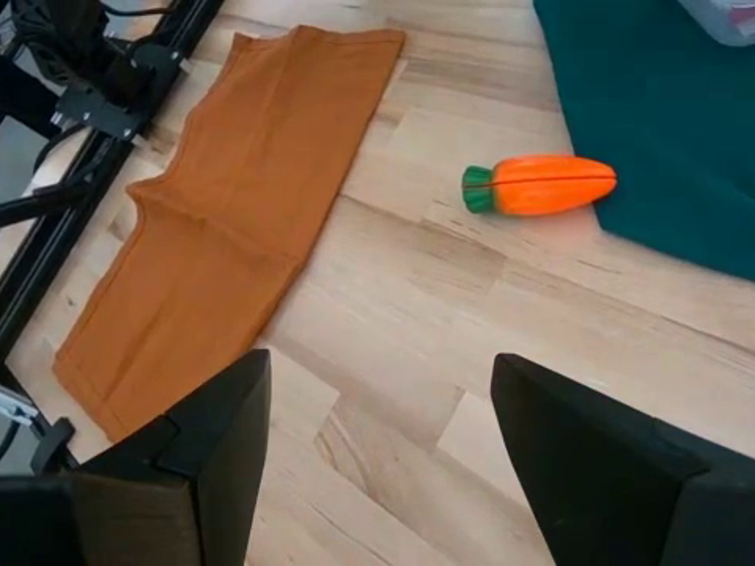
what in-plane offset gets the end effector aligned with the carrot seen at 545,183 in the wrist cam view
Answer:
right: 12.2 centimetres, up: 0.6 centimetres
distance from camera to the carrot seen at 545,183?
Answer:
31.4 centimetres
